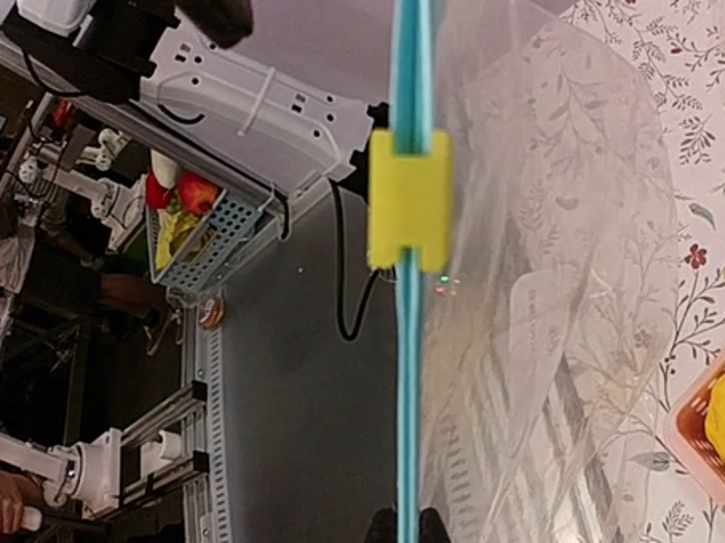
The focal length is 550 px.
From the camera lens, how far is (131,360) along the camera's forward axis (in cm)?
291.9

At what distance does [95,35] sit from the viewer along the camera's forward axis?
0.349 meters

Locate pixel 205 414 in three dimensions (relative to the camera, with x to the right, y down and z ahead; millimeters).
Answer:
(-234, 211, 768)

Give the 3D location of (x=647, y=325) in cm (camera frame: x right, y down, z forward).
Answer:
(21.7, 4.3, 37.6)

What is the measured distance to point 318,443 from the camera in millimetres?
582

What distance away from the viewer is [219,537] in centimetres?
64.7

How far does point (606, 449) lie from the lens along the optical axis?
36.7 cm

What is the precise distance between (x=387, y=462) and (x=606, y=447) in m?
0.217

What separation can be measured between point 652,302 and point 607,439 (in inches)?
4.38

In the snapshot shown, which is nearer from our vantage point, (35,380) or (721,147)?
(721,147)

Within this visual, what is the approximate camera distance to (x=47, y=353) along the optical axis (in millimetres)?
3198

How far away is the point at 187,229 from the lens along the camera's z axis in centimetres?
80.7

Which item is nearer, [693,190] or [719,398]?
[719,398]

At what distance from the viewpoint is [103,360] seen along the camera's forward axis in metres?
3.234

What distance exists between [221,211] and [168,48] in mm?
406

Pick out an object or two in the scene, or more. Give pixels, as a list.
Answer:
- zipper (409, 348)
- yellow slider (409, 202)

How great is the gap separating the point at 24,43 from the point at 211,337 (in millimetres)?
566

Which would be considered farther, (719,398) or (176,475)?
(176,475)
